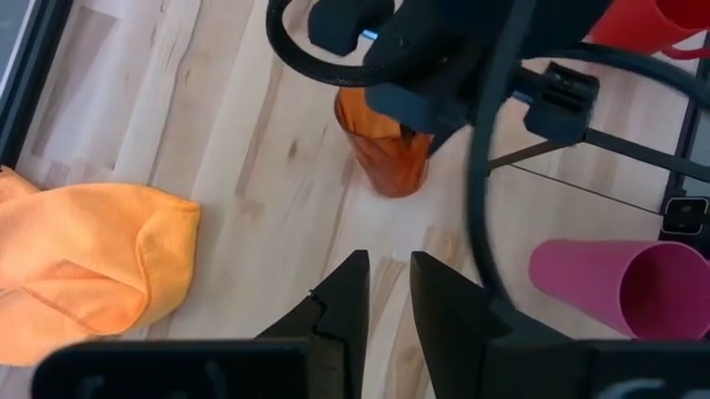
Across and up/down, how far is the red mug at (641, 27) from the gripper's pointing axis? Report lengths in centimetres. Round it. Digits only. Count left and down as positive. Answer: -29, -10
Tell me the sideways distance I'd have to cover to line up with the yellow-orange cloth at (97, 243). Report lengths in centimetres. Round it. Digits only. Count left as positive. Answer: +27
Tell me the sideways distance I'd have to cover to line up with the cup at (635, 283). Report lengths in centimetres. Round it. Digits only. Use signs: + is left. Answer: -23
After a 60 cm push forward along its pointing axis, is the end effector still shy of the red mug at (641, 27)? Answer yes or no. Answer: No
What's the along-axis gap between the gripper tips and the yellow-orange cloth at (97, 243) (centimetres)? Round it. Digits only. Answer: 22
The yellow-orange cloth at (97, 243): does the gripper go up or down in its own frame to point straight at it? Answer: down
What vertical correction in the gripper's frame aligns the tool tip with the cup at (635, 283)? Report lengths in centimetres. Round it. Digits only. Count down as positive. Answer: +12
